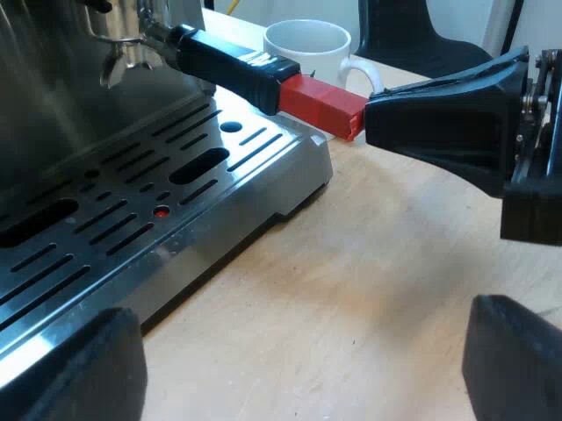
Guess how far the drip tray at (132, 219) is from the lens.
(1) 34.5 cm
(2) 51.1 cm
(1) 34.5 cm
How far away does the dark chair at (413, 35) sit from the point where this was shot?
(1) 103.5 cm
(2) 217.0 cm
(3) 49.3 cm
(1) 103.5 cm
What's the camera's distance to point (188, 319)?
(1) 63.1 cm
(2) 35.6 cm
(2) 35.6 cm
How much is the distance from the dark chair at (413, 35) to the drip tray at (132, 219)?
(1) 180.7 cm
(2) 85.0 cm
(2) 85.0 cm
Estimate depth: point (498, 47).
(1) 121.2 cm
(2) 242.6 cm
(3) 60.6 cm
(1) 121.2 cm
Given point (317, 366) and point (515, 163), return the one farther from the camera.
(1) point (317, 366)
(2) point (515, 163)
(1) point (317, 366)
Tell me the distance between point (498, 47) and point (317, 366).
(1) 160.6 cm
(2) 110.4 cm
(2) 110.4 cm
